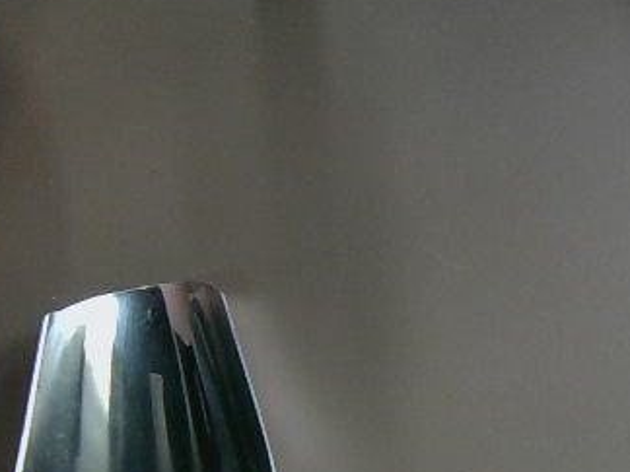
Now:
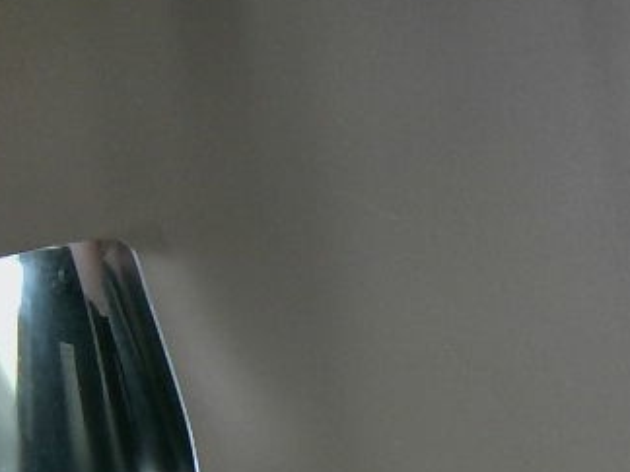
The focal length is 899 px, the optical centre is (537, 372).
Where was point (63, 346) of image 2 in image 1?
[152, 378]
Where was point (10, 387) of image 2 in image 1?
[103, 416]
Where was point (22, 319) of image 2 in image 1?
[115, 353]
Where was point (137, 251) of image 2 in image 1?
[223, 291]
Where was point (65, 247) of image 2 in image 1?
[155, 288]
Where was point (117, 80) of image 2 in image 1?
[207, 134]
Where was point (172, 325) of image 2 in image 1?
[250, 362]
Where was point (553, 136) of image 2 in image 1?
[609, 195]
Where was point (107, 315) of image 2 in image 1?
[194, 350]
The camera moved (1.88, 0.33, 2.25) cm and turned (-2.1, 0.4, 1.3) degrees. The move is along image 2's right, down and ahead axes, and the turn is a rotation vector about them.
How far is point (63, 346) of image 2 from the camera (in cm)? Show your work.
Match in image 1: (152, 378)
Lens distortion: small
Without the rotation = (152, 378) rotated by (2.1, -0.4, -1.3) degrees = (144, 354)
Parallax in x = 144 - 63 = 81 px
Pixels from centre = 144 - 537 = -393 px
Depth = (focal length * move right - pixels from centre * move ahead) / parallax = (899 * 1.88 - (-393) * 2.25) / 81 = (1690.12 - (-884.25)) / 81 = 2574.37 / 81 = 31.8 cm
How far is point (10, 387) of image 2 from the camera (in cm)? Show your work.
Match in image 1: (103, 416)
Lens distortion: small
Without the rotation = (103, 416) rotated by (2.1, -0.4, -1.3) degrees = (97, 393)
Parallax in x = 97 - 10 = 87 px
Pixels from centre = 97 - 537 = -440 px
Depth = (focal length * move right - pixels from centre * move ahead) / parallax = (899 * 1.88 - (-440) * 2.25) / 87 = (1690.12 - (-990)) / 87 = 2680.12 / 87 = 30.8 cm
